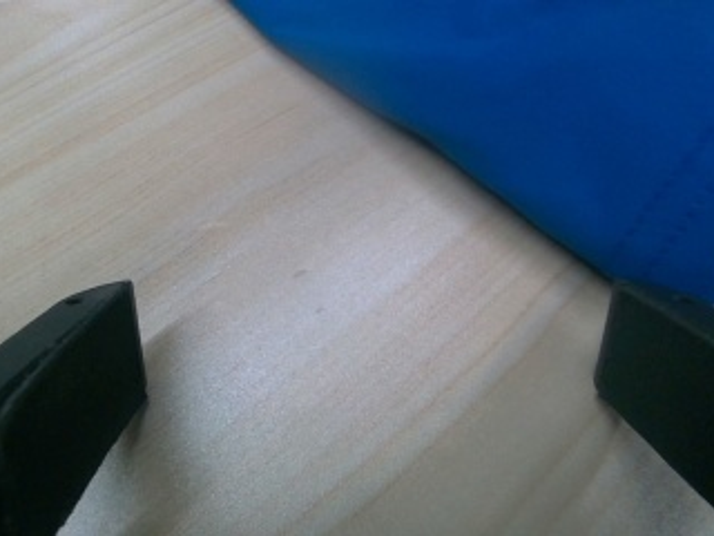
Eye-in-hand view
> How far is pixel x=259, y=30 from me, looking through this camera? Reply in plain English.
In this image, the depth of pixel x=259, y=30 is roughly 146 millimeters.
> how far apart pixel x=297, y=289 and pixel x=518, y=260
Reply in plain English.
Taking depth into account, pixel x=297, y=289 and pixel x=518, y=260 are 52 millimeters apart.
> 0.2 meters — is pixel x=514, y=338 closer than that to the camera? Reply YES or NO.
YES
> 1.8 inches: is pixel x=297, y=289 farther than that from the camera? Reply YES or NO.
YES
